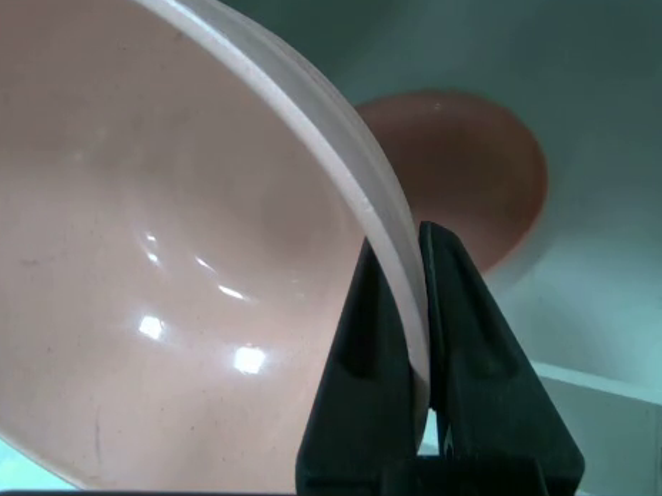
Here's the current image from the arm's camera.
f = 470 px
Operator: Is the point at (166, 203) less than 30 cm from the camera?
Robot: yep
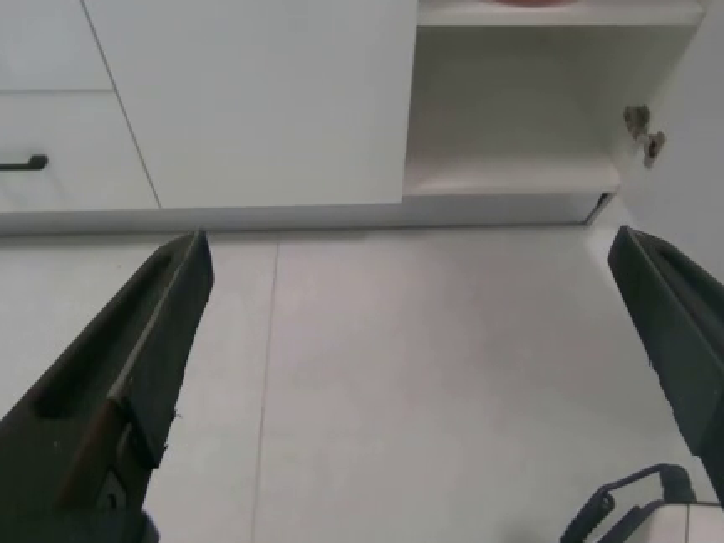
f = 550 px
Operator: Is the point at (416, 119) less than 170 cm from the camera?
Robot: yep
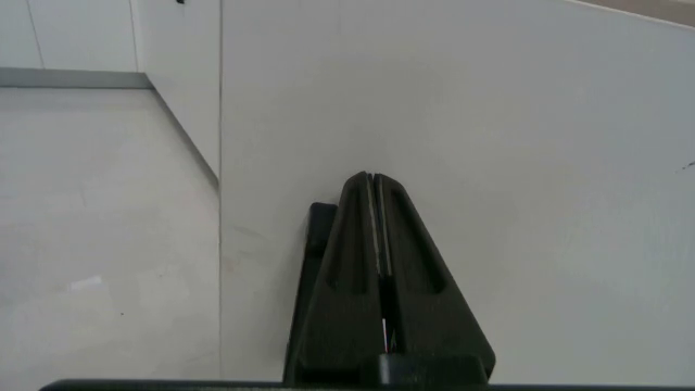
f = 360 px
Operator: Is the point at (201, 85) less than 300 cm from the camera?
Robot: yep
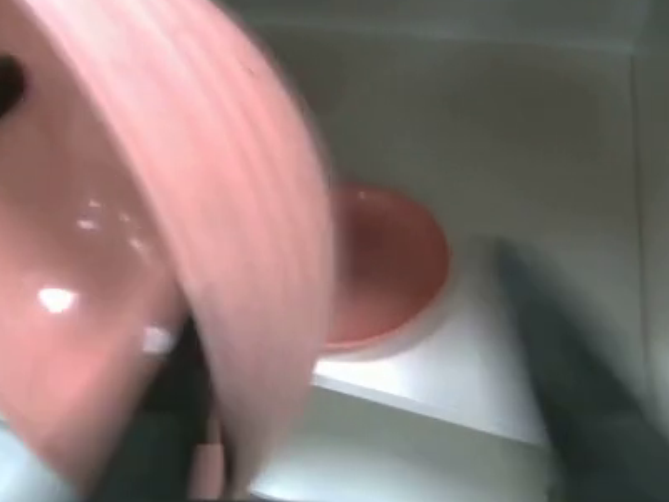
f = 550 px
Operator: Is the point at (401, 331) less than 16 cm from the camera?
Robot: nope
